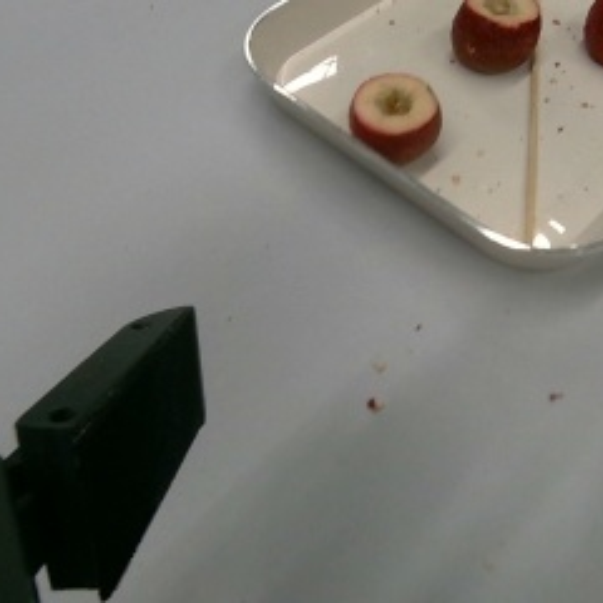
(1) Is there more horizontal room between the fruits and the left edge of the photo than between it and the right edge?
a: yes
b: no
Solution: a
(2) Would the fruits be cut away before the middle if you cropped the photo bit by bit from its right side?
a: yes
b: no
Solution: a
